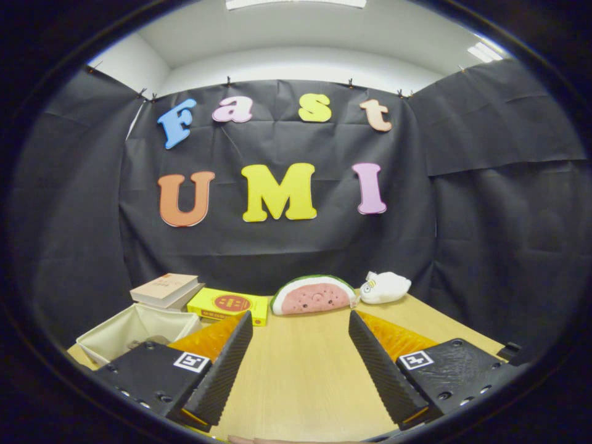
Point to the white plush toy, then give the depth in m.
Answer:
[386, 287], 0.615 m

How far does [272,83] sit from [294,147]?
0.62 meters

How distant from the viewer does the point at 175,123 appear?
0.98m

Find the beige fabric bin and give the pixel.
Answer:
(135, 328)

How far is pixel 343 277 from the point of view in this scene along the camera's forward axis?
0.96 metres

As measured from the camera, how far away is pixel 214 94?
0.98m

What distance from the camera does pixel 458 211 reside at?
80.4cm

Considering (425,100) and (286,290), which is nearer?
(286,290)

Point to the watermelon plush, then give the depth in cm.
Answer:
(314,296), 60.8 cm

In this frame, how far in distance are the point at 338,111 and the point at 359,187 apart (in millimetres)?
577

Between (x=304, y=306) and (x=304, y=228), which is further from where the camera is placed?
(x=304, y=228)

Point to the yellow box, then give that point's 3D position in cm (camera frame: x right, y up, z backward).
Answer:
(229, 305), at (-22.4, -31.3, -57.4)

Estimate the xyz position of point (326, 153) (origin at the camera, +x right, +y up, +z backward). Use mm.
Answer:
(157, 412, -984)

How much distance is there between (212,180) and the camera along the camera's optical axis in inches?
37.70

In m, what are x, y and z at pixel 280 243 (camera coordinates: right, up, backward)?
(-0.072, -0.118, -0.936)

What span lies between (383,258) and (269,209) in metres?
0.65

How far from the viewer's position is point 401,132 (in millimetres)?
998

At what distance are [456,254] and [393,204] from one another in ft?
1.64

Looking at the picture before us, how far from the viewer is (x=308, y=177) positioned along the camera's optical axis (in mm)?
969

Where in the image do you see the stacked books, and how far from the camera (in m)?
(167, 290), 0.541 m

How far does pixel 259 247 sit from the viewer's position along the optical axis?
3.043 ft

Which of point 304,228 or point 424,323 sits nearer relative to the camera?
point 424,323

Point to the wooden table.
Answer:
(300, 382)
